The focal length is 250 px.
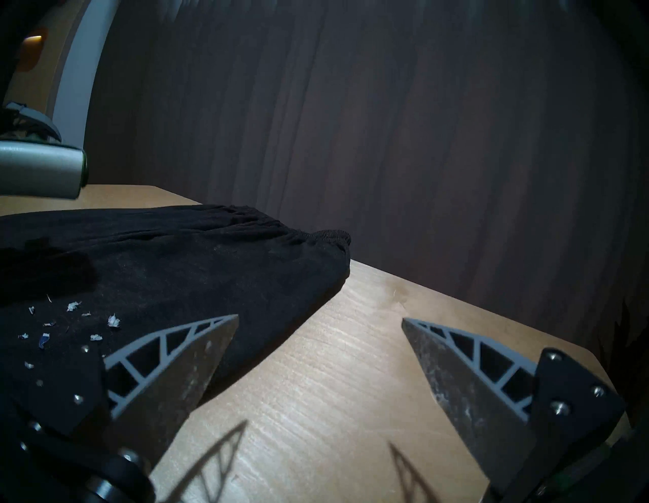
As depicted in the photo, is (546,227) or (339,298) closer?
(339,298)

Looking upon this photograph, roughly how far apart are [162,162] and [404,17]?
182.7cm

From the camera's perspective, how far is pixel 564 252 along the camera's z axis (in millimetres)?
734

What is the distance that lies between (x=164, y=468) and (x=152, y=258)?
0.777 feet

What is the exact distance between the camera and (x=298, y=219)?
1.271 m

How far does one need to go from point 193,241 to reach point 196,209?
20.3 cm

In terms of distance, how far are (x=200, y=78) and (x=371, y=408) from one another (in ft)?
6.561

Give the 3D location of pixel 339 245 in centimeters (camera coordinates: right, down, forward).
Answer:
(3.4, -0.8, 44.4)

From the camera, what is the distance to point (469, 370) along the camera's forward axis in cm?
6.5

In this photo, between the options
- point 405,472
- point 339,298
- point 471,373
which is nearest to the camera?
point 471,373

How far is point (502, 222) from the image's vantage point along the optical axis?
84.6 cm

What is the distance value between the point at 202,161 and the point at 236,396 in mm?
1693

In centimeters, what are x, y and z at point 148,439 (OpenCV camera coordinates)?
(-4.6, 5.0, 5.3)

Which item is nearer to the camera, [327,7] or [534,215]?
[534,215]

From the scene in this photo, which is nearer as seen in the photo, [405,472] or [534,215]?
[405,472]

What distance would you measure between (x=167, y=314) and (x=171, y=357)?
0.486 ft

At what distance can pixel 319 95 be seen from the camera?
112.3 centimetres

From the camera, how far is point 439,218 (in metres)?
0.970

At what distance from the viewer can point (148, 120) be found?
1810mm

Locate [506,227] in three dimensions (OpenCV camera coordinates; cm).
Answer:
(68.5, -8.2, 84.1)

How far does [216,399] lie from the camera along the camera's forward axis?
141 millimetres

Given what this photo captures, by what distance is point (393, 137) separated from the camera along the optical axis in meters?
1.014

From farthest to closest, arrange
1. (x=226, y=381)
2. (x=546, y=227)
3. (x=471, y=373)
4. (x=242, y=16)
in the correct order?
(x=242, y=16) → (x=546, y=227) → (x=226, y=381) → (x=471, y=373)
